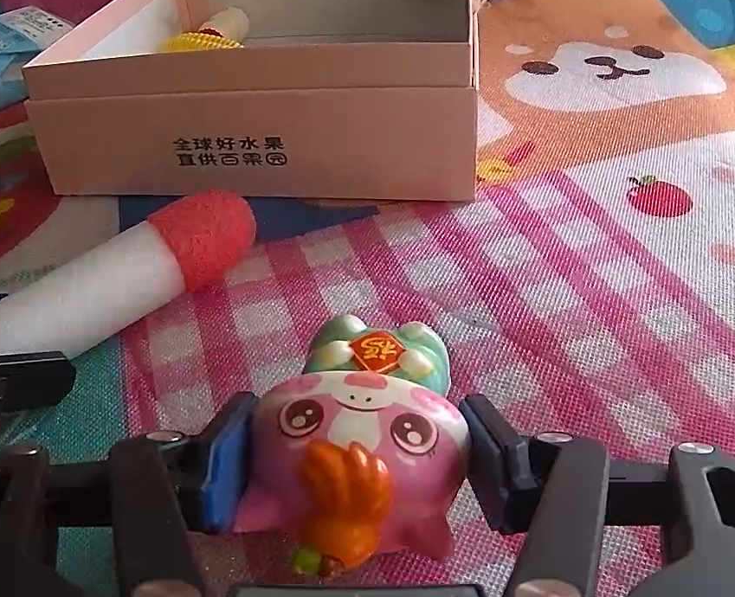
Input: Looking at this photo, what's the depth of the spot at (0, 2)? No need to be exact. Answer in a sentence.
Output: Seen from the camera, the spot at (0, 2) lies at a depth of 45 cm.
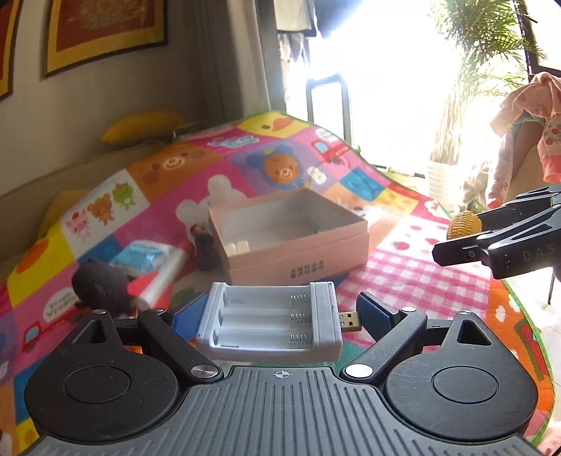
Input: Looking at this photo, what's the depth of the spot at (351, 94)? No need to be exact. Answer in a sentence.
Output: Seen from the camera, the spot at (351, 94) lies at a depth of 253 cm.
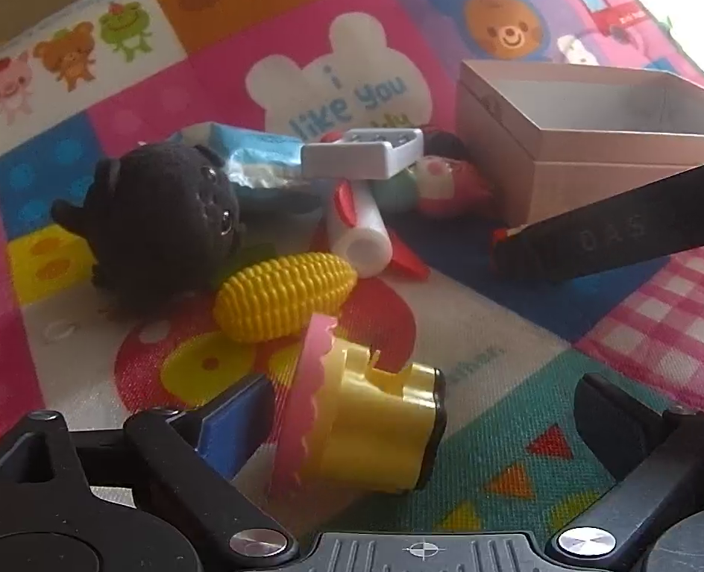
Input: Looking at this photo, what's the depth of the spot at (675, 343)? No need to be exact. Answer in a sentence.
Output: Seen from the camera, the spot at (675, 343) lies at a depth of 21 cm.
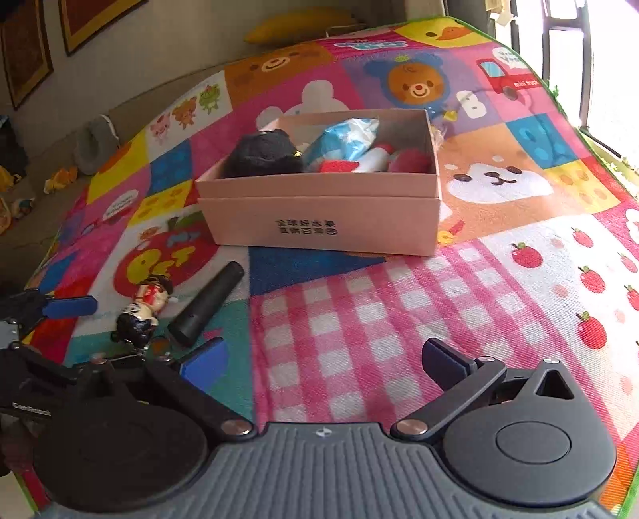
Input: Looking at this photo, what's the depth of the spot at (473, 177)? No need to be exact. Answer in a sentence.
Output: Seen from the camera, the spot at (473, 177) lies at a depth of 31 cm.
